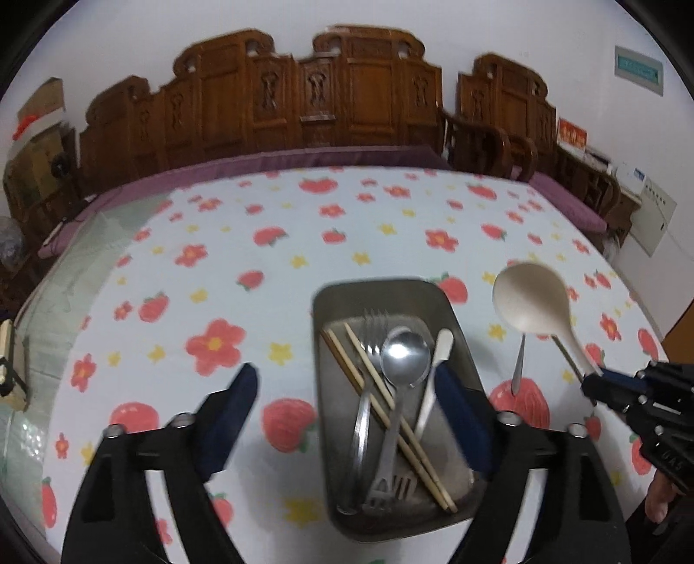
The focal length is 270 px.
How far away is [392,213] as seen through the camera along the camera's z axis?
43.9 cm

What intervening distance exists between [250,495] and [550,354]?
344 millimetres

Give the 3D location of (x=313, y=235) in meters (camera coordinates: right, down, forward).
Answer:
(-0.049, -0.089, 0.388)

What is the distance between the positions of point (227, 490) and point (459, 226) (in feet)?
1.58

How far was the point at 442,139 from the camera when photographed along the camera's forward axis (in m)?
1.04

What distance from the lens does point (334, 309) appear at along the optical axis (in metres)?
0.26

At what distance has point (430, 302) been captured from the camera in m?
0.25

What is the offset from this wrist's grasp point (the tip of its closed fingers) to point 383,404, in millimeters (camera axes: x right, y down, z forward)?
(31, 55, 75)

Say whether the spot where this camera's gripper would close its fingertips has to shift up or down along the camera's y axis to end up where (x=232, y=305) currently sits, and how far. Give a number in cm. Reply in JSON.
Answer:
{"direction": "up", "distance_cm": 2.3}

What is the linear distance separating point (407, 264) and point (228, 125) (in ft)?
3.85

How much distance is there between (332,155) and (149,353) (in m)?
1.00

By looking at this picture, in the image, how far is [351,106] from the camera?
1.00 meters

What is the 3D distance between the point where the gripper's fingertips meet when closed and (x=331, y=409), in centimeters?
10.3

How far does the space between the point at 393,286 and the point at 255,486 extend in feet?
0.71

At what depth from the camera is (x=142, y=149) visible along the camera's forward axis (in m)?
0.94

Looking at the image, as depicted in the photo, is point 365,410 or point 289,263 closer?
point 365,410

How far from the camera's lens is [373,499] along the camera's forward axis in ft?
0.50

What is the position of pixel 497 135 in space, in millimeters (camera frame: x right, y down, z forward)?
(479, -506, 635)

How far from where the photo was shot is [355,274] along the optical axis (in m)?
0.33

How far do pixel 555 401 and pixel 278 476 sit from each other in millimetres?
283

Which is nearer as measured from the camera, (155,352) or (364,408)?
(364,408)

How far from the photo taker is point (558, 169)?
107.3 cm

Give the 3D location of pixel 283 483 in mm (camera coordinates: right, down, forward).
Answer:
(-50, 148, 168)

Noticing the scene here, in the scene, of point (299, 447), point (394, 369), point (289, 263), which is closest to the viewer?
point (299, 447)

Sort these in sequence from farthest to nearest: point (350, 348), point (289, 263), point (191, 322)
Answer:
point (289, 263) → point (191, 322) → point (350, 348)

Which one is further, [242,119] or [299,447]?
[242,119]

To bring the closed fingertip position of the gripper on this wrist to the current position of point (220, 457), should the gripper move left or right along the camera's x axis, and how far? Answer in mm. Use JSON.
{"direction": "left", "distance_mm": 44}
